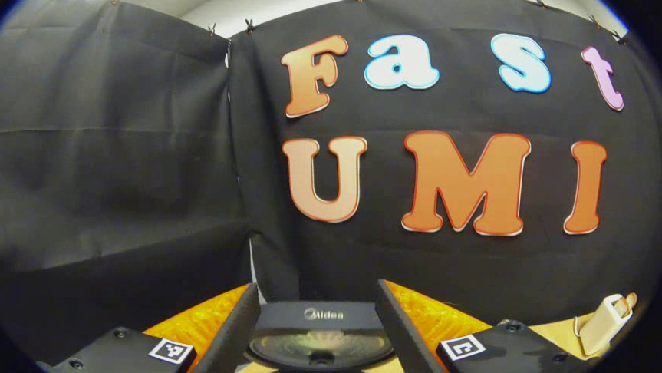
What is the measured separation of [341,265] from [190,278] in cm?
55.1

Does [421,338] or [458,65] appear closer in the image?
[421,338]

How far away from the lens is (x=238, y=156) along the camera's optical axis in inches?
39.74

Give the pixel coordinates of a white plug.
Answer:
[606,322]

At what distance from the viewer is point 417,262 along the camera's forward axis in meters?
0.68

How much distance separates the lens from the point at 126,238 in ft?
1.62

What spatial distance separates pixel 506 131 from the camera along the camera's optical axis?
1.706 feet

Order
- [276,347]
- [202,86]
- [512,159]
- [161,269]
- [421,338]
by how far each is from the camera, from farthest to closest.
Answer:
[202,86]
[161,269]
[512,159]
[276,347]
[421,338]

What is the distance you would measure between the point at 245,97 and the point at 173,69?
1.204 ft

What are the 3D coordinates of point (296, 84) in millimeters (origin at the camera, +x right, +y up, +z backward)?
(-126, 441, -855)

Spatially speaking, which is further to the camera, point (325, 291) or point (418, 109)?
point (325, 291)

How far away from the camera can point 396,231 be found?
2.330ft

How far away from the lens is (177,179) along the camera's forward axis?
28.00 inches

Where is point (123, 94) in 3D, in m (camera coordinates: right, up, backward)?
(-0.636, 0.326, -0.504)

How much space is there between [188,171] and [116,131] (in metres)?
0.32

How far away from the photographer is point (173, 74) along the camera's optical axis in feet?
2.30

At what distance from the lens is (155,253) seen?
1.904 feet

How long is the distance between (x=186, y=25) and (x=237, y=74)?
0.39m
